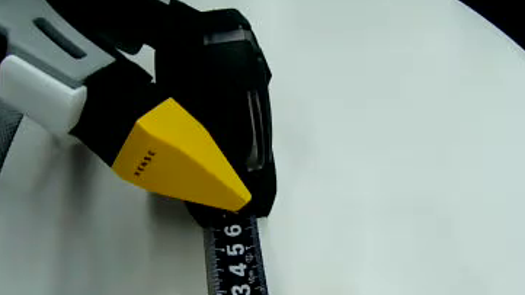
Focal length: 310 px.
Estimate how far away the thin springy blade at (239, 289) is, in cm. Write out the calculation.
True size: about 2.2 cm
Edges: (212, 294), (266, 286)
Size in pixels = sqrt((266 - 212)^2 + (294 - 286)^2) = 55 px
Depth = focal length * true size / size in pixels = 310 * 2.2 / 55 = 12.4 cm
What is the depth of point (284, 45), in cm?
24.7
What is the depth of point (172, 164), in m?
0.102
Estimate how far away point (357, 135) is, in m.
0.182
